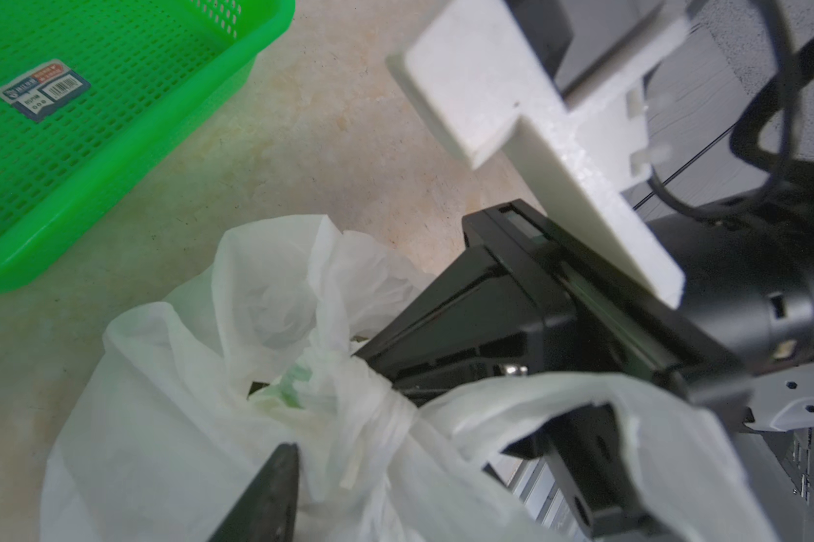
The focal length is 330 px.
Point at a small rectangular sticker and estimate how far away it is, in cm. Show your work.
Pixel: (42, 90)
Edges: (31, 70), (57, 109)
Span in the image = √((57 - 31)² + (109 - 70)²) = 47 px
True span ≈ 3.7 cm
Depth = focal length × true span / span in the image = 330 × 3.7 / 47 = 26.0 cm
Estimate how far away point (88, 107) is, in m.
0.281
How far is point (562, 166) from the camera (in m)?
0.070
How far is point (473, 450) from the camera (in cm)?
8.2
